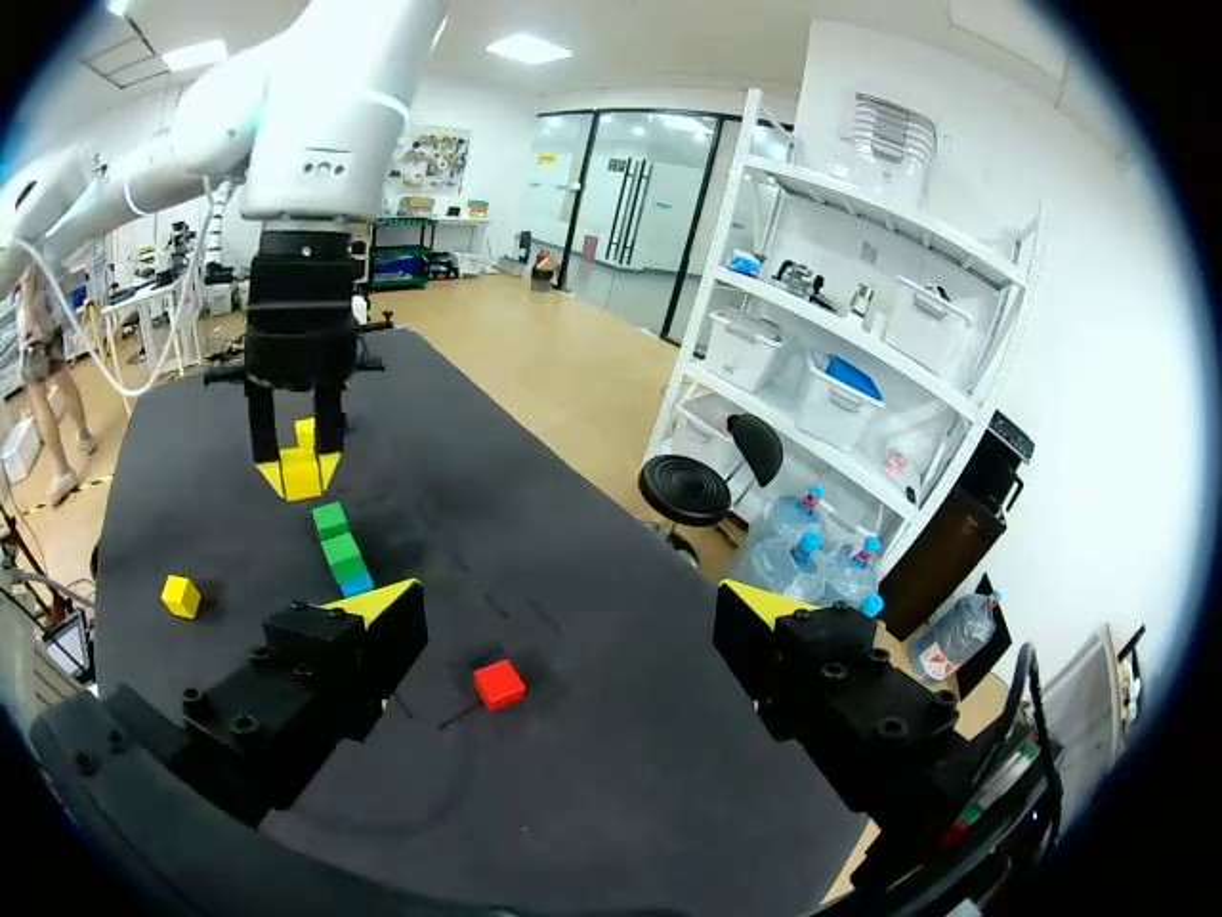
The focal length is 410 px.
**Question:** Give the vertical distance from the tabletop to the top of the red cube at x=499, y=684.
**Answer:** It reaches 3.1 cm.

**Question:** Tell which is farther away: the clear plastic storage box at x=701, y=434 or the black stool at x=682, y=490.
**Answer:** The clear plastic storage box, I'd say.

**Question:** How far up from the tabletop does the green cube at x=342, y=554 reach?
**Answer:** I'd say 5.9 cm.

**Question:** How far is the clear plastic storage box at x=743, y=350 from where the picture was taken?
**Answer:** Looks like 136.2 cm.

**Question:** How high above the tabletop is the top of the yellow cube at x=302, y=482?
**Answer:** Its top is 14.7 cm up.

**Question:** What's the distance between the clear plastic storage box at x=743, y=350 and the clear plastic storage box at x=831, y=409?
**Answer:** About 38.9 cm.

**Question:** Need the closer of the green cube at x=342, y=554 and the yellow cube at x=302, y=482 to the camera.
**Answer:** The yellow cube is in front.

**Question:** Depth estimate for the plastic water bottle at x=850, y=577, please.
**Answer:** Approximately 95.7 cm.

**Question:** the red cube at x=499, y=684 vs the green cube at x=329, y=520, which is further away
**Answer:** The green cube is further away.

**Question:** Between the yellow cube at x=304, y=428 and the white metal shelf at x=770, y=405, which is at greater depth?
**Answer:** The white metal shelf sits farther back.

